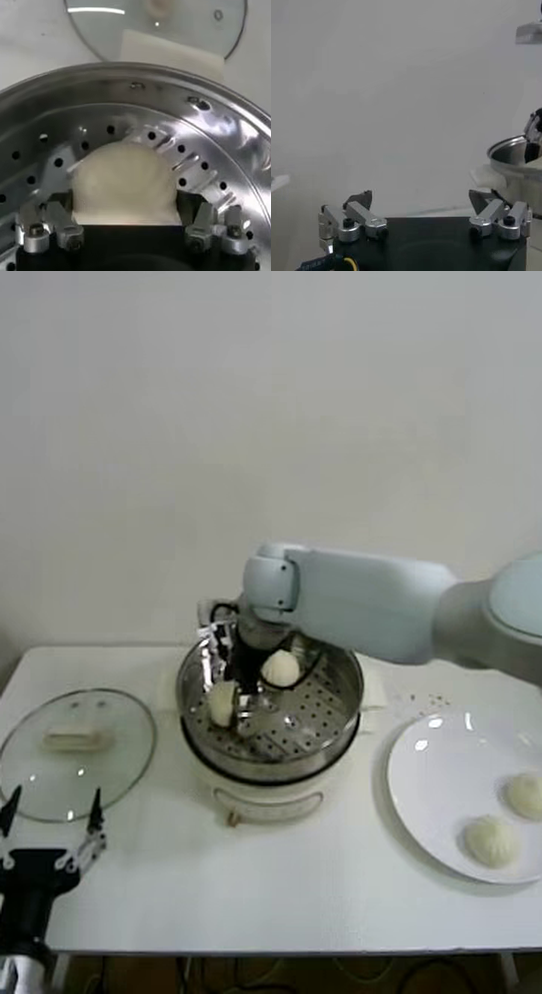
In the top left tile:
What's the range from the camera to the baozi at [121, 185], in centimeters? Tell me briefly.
Seen from the camera, the baozi at [121, 185] lies at a depth of 22.4 cm.
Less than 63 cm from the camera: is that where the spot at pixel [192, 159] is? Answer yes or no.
yes
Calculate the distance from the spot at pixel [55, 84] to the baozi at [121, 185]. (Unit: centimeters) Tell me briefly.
The Euclidean distance from the spot at pixel [55, 84] to the baozi at [121, 185] measures 9.3 cm.
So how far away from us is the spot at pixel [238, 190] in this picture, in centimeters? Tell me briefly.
The spot at pixel [238, 190] is at a depth of 25.3 cm.
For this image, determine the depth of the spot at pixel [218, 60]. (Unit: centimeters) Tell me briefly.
The spot at pixel [218, 60] is at a depth of 22.6 cm.
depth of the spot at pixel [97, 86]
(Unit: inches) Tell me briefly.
The depth of the spot at pixel [97, 86] is 7.9 in.
